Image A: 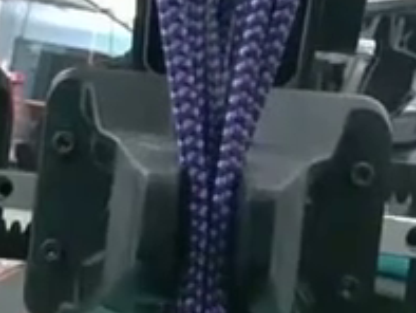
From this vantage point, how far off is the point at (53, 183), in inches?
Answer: 6 inches
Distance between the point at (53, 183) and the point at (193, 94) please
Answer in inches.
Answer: 2 inches
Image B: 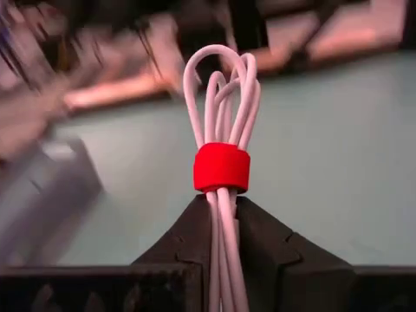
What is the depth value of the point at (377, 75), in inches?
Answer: 22 inches
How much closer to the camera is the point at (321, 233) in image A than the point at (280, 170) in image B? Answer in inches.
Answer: 11 inches
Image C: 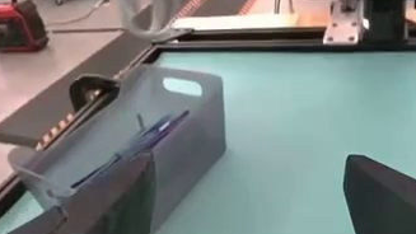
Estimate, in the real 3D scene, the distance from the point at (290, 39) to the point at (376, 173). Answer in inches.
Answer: 23 inches
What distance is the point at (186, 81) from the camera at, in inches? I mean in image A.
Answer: 4 inches
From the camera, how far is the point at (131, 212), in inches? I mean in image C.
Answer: 3 inches
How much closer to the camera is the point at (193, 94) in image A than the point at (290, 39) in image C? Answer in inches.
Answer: 22 inches
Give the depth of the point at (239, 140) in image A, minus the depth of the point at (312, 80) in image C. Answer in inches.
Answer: -18 inches
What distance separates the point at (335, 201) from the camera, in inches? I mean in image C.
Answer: 15 inches
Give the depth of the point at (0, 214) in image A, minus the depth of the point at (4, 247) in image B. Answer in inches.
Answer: -5 inches
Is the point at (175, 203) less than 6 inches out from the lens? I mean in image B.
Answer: no
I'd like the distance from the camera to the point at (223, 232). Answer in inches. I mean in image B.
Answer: 3 inches
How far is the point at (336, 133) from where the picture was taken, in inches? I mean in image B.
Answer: 18 inches
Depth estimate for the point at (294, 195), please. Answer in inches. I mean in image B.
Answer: 15 inches
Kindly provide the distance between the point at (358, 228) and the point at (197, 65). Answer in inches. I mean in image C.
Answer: 22 inches
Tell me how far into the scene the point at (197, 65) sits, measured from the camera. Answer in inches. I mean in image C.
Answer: 25 inches
